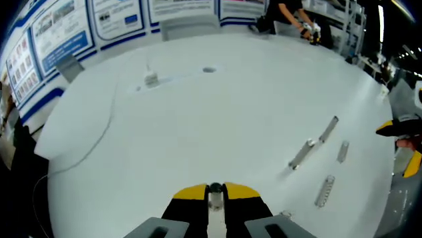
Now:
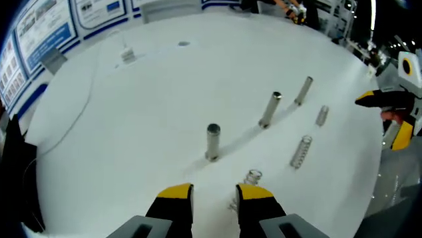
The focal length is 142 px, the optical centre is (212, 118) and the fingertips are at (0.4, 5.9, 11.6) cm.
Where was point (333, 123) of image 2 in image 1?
[352, 157]
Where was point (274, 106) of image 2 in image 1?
[306, 151]
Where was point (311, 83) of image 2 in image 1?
[336, 122]
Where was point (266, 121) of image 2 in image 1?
[296, 163]
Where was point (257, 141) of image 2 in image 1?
[287, 181]
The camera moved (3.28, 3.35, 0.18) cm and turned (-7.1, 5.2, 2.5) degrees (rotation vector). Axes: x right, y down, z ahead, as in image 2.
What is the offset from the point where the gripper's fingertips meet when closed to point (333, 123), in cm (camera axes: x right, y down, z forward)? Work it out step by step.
Same point in image 1: (352, 157)
Lens distortion: too large to triangulate
Estimated depth: about 19.7 cm
Right of the camera: about 23.1 cm
Down from the camera: about 1.0 cm
Offset = (right, down, depth) - fingertips = (23.1, 1.0, 19.7) - (0.4, 5.9, 11.6) = (22.7, -4.9, 8.1) cm
Between the fingers? no
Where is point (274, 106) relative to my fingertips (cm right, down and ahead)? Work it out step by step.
Same point in image 1: (306, 151)
Lens distortion: too large to triangulate
Estimated depth: about 15.9 cm
Right of the camera: about 7.5 cm
Down from the camera: about -1.5 cm
Offset = (right, down, depth) - fingertips = (7.5, -1.5, 15.9) - (0.4, 5.9, 11.6) = (7.1, -7.4, 4.3) cm
Between the fingers? no
